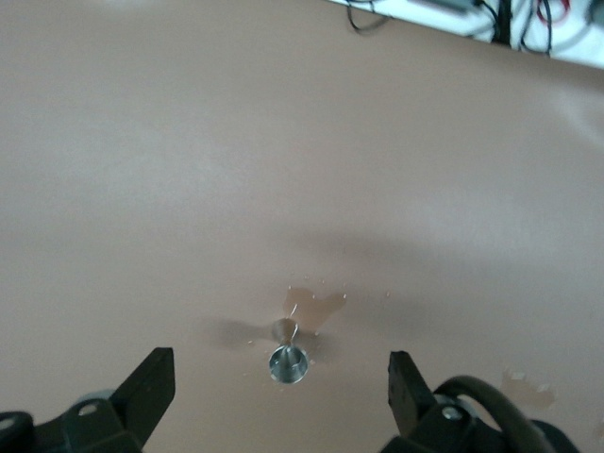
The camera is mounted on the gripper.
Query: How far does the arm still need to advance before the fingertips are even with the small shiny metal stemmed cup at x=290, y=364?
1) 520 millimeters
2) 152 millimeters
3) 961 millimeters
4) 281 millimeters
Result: 4) 281 millimeters
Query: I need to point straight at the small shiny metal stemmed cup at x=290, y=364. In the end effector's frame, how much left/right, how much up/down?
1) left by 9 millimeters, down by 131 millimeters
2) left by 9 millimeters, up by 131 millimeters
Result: 1) left by 9 millimeters, down by 131 millimeters
